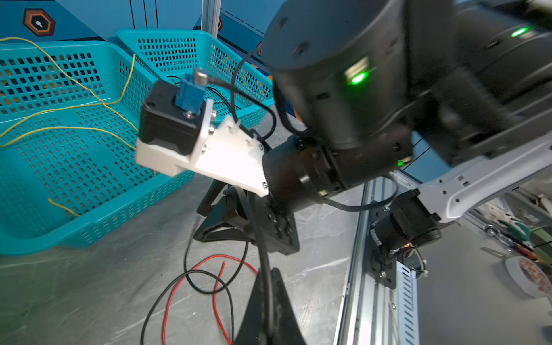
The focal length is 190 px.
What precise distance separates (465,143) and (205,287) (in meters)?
0.32

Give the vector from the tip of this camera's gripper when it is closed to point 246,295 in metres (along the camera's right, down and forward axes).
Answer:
(-0.036, 0.130, 0.200)

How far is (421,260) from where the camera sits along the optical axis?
1.468 ft

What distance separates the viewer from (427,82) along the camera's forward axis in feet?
0.30

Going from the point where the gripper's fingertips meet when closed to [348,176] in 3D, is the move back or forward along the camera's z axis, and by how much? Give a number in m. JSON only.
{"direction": "forward", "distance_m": 0.044}

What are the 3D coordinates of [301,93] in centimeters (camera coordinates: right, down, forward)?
(1.4, -3.1, 8.5)

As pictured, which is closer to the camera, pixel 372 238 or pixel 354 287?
pixel 354 287

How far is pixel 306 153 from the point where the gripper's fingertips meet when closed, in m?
0.08

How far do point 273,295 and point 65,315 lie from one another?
308mm

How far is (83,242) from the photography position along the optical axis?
0.816 feet

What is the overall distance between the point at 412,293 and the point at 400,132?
436 millimetres

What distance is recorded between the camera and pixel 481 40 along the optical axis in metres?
0.10

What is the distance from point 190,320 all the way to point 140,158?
0.796 feet

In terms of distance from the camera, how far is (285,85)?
8.6 cm

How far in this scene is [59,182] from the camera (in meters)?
0.30

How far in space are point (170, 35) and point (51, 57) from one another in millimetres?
270

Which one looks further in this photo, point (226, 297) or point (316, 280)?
point (316, 280)

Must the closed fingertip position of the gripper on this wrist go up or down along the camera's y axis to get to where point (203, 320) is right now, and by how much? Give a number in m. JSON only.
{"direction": "down", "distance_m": 0.141}

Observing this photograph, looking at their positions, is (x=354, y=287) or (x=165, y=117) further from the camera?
(x=354, y=287)

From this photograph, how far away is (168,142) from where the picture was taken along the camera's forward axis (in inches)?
4.39

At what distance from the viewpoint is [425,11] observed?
0.233 feet

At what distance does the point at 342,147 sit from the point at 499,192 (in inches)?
13.29

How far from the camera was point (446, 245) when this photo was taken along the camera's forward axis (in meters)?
0.51

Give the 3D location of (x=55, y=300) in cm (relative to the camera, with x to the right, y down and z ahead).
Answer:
(-25.5, 14.6, 23.0)

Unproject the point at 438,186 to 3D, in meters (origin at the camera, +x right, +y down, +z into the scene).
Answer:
(0.287, 0.027, 0.328)

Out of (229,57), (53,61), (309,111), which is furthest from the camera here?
(229,57)

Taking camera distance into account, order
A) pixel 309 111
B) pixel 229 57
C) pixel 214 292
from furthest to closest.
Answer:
1. pixel 229 57
2. pixel 214 292
3. pixel 309 111
